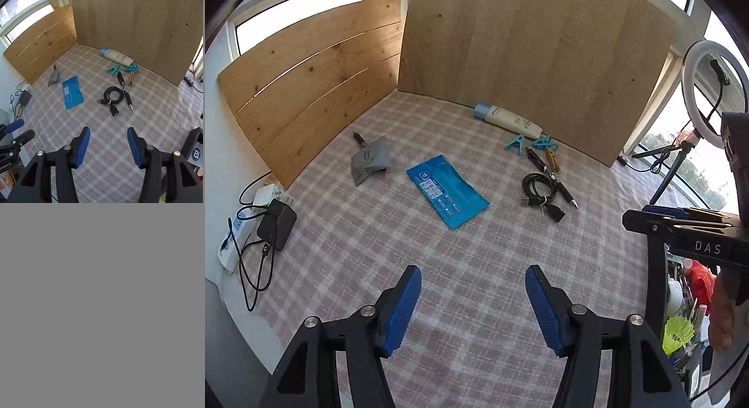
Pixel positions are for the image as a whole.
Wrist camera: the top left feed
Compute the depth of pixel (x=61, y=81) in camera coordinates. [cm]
Approx. 36.0 cm

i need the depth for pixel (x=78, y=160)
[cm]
Approx. 6.7 cm

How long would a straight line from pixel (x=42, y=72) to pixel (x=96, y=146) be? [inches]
Approx. 17.9 in

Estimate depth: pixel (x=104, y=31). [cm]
Approx. 31.2 cm

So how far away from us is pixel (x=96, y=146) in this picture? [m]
Approx. 0.230 m

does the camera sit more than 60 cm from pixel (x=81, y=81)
No

